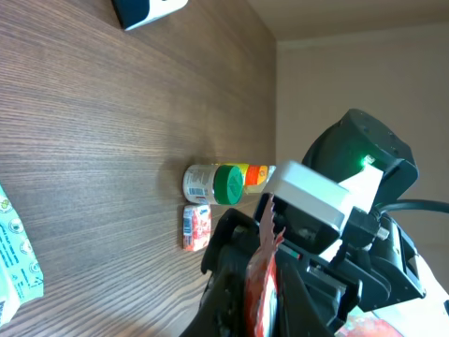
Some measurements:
[request] How big is the gap between the gripper tips and the packet at (0, 271)? Measure in cm. A rough figure will do. Digits only.
[reply] 24
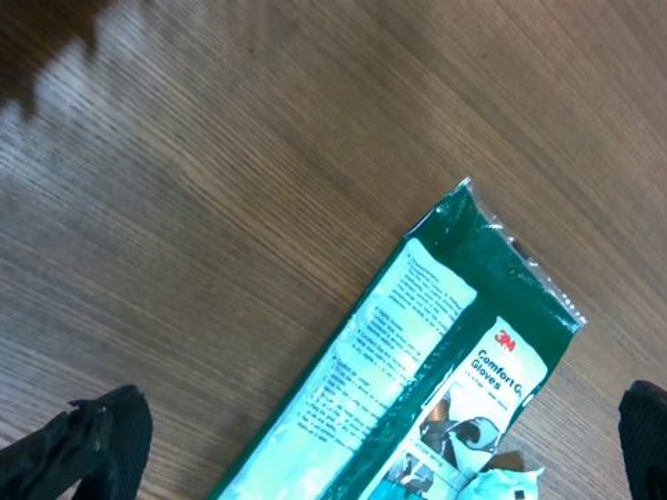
[request] How big is the gap between the gripper tips and the packet at (405, 402)? Measure in cm. A rough figure will do. Digits only.
[reply] 16
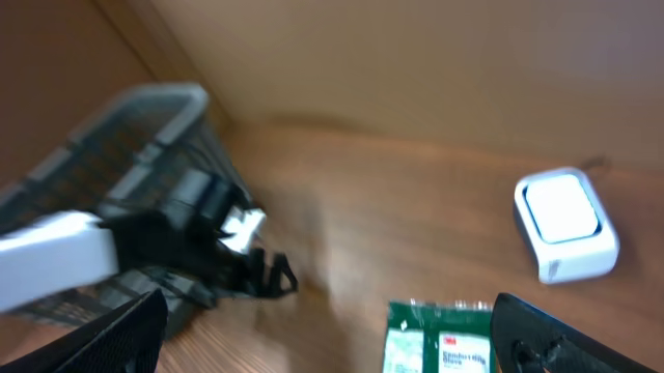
[request] How big is the gap between the gripper tips and the green packet? Measure in cm. A rough figure will do. Digits only.
[reply] 42
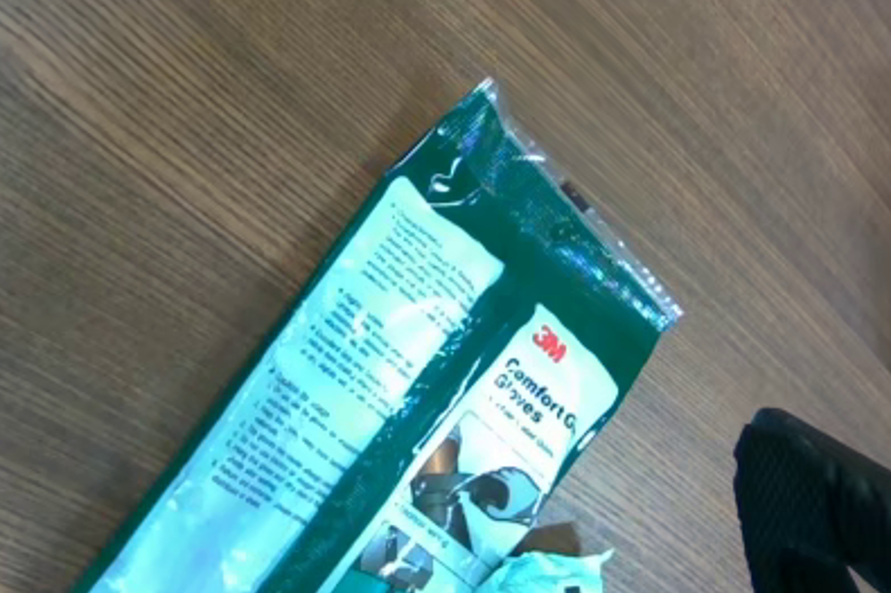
[request] How big is the gap between the gripper tips and the packet at (366, 470)? Measure in cm. A rough figure will do. Digits only.
[reply] 16
